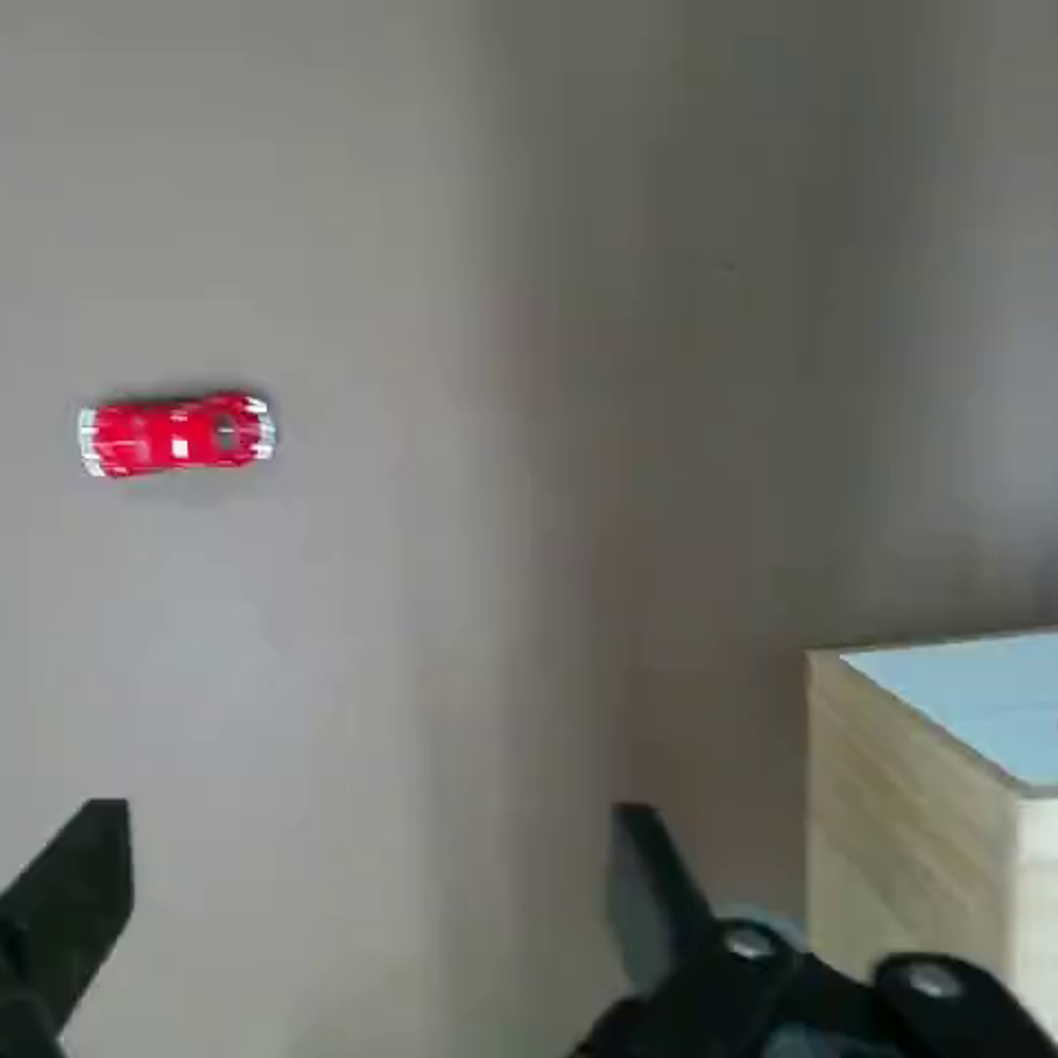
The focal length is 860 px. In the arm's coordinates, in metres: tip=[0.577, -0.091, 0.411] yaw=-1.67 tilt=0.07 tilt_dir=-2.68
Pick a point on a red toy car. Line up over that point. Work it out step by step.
Red toy car: pixel (223, 428)
Going straight down, the gripper lands at: (395, 503)
Error right in the image ≈ -0.105 m
Error up in the image ≈ 0.051 m
Image right, in the arm's axes = (cos(yaw), sin(yaw)) = (cos(-1.67), sin(-1.67)) = (-0.099, -0.995)
Image up, in the arm's axes = (-sin(yaw), cos(yaw)) = (0.995, -0.099)
Move = error right × image right + error up × image up = -0.105 × (-0.099, -0.995) + 0.051 × (0.995, -0.099) = (0.061, 0.099) m
New position = tip + move = (0.577, -0.091) + (0.061, 0.099) = (0.638, 0.008) m
Length of the move = √(0.061² + 0.099²) = 0.116 m
Lined up already (within 0.02 m)? 0.116 ≥ 0.02, so no
